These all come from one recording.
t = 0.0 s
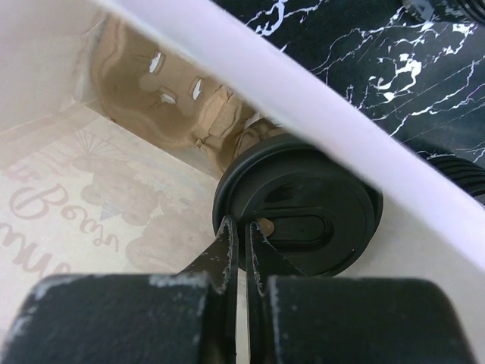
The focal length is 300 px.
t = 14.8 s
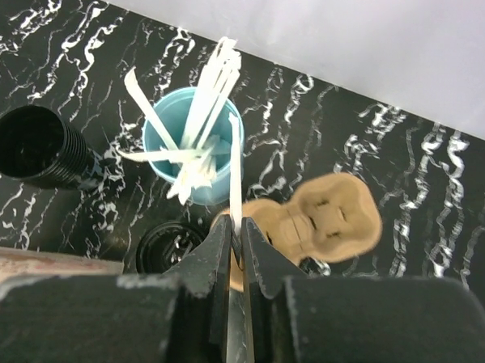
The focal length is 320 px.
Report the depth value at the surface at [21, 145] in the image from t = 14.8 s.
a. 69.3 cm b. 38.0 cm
b

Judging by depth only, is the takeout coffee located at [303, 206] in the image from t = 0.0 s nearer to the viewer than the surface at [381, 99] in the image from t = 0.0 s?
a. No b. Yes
b

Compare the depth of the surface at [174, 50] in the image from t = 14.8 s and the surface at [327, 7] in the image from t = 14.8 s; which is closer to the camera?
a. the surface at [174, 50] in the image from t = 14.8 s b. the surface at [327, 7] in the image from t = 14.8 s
b

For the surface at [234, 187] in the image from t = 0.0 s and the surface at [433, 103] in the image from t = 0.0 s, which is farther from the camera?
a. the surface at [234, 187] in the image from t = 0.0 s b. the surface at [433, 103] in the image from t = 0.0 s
b

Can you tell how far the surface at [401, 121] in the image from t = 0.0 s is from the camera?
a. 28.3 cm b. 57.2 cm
a

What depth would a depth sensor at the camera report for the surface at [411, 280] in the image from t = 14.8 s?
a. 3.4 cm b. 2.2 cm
a

